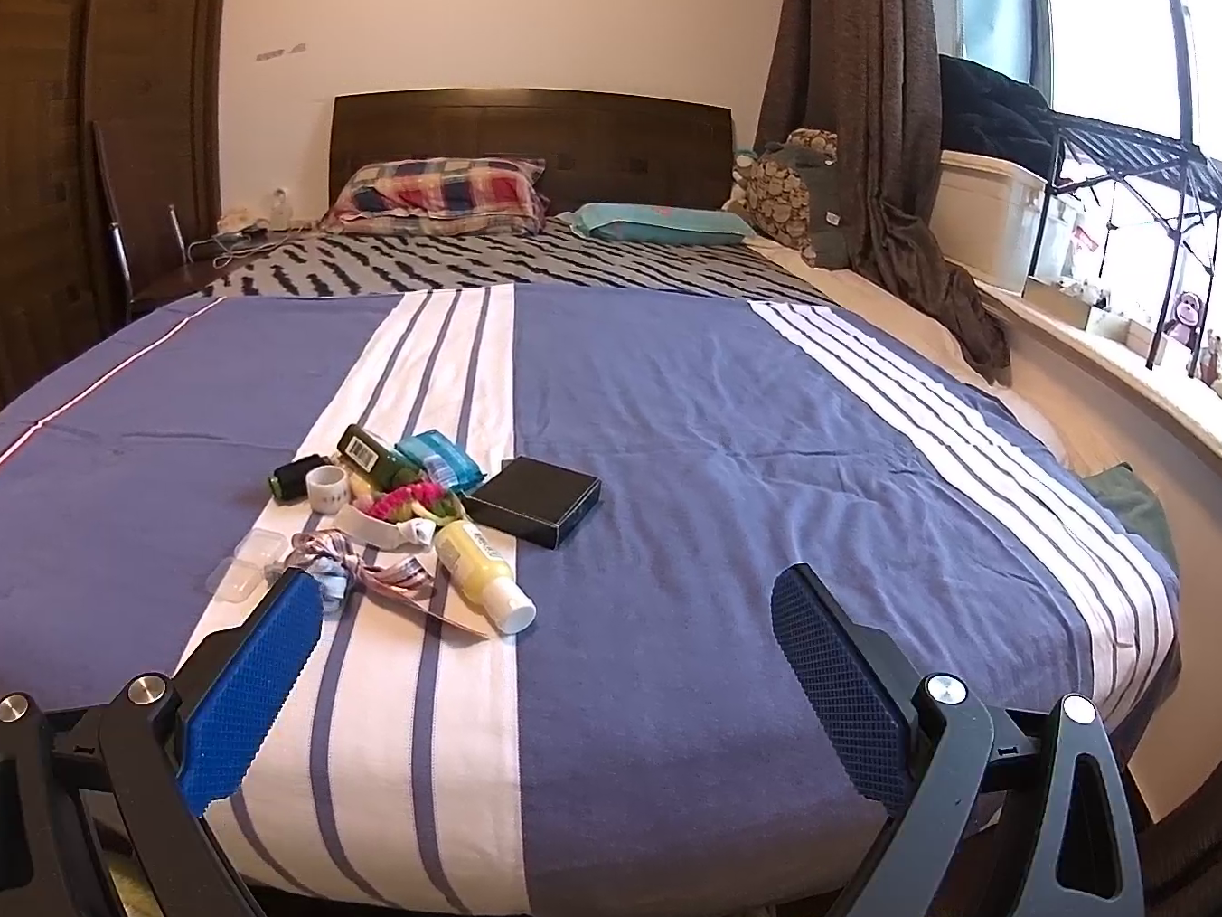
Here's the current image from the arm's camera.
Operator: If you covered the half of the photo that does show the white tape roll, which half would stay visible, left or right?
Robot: Right.
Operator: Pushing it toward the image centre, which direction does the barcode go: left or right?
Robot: Right.
